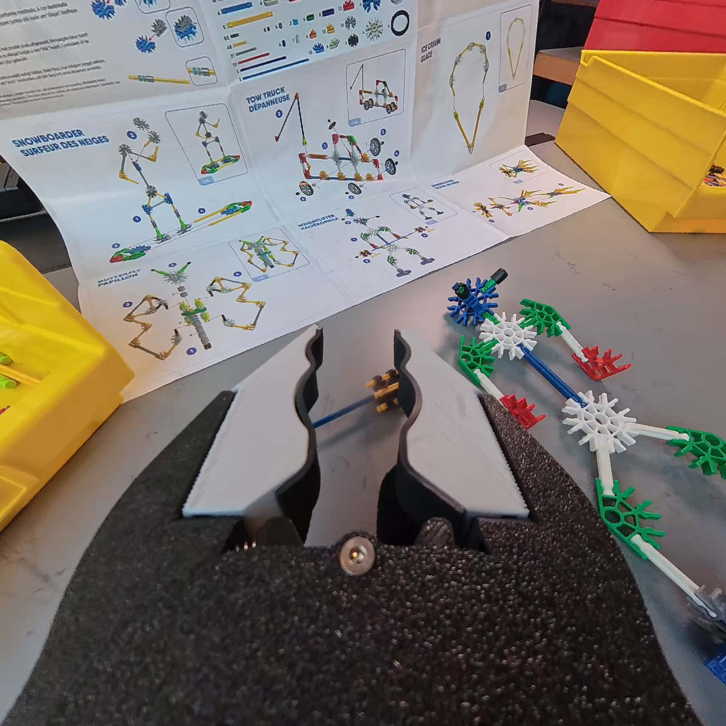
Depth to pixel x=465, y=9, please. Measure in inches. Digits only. 12.0
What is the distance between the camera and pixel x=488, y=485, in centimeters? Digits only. 6.8
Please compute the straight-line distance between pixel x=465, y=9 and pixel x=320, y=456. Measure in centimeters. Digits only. 44.8
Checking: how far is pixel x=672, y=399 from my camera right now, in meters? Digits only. 0.207
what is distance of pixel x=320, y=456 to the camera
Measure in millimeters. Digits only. 176
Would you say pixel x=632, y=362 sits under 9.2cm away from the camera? No
